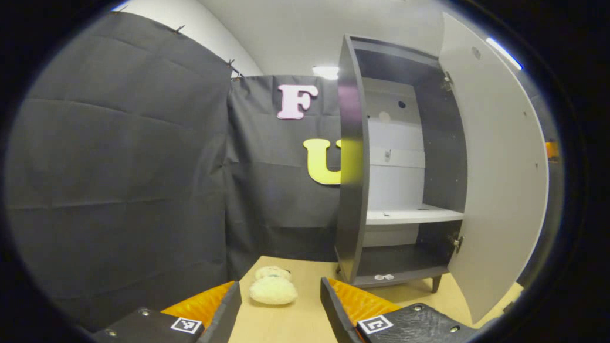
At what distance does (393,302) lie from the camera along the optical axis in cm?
42.4

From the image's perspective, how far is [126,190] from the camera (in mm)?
426

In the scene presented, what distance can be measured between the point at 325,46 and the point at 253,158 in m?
2.350

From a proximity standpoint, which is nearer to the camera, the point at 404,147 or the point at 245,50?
the point at 404,147

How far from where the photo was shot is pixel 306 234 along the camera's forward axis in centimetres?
95.3

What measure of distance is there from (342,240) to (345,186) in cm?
21.5

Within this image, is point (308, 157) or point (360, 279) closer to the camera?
point (360, 279)

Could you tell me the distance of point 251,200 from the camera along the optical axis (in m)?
0.987

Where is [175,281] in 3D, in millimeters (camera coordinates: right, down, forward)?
(-563, 557, 547)

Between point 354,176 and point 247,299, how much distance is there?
0.548 metres

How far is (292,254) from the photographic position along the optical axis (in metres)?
0.942

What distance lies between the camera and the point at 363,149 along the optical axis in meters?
0.426

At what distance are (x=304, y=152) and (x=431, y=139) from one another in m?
0.706

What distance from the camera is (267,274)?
0.497 m

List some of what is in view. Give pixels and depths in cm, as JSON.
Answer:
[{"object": "cream plush toy", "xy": [273, 287], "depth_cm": 43.5}]

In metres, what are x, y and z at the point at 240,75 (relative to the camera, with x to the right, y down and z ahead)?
(-0.493, -0.914, 1.302)

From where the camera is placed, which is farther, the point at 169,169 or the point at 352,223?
the point at 169,169

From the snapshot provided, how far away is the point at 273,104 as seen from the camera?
3.946 feet
